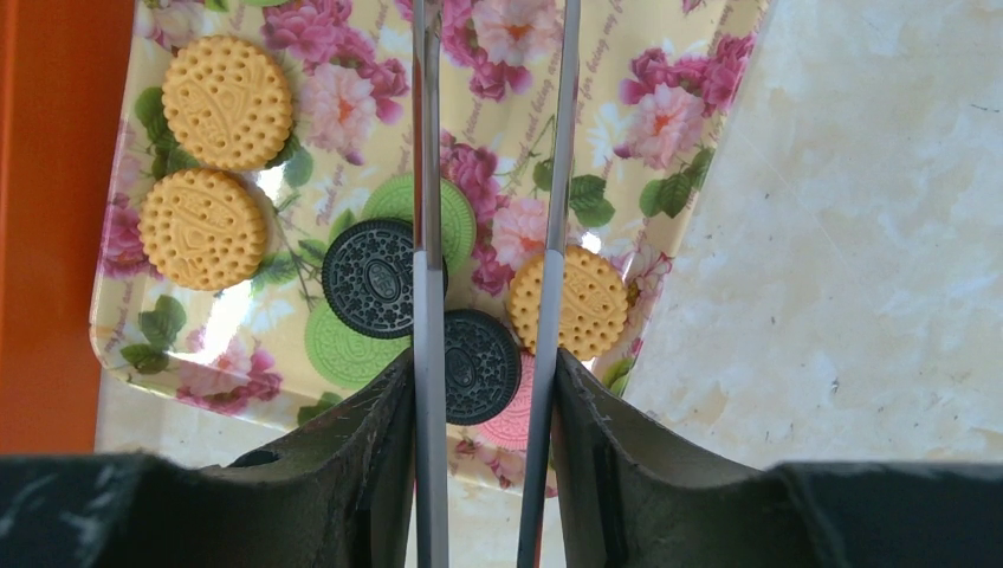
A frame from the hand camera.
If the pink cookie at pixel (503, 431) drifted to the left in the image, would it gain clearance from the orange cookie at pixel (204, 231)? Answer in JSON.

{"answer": "no"}

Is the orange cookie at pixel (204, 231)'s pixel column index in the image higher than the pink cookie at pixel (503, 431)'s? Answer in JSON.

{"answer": "no"}

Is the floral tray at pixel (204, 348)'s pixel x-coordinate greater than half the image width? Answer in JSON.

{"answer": "no"}

